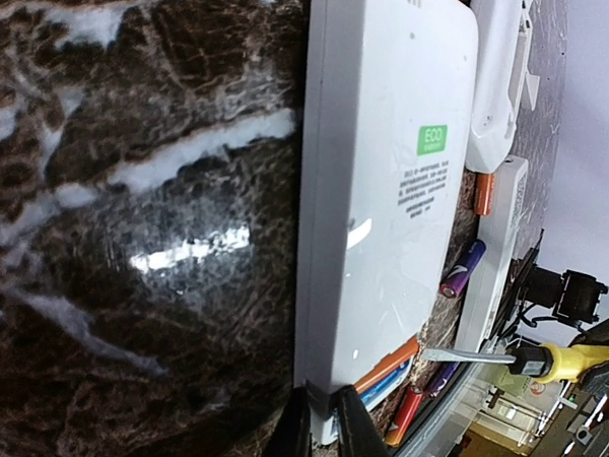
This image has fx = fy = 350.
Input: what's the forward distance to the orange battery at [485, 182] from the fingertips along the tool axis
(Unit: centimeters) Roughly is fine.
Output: Roughly 10 centimeters
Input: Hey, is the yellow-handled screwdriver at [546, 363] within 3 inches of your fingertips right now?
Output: No
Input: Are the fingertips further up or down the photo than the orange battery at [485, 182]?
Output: Down
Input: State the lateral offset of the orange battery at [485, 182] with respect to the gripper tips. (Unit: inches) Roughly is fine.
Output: Right: 3 inches
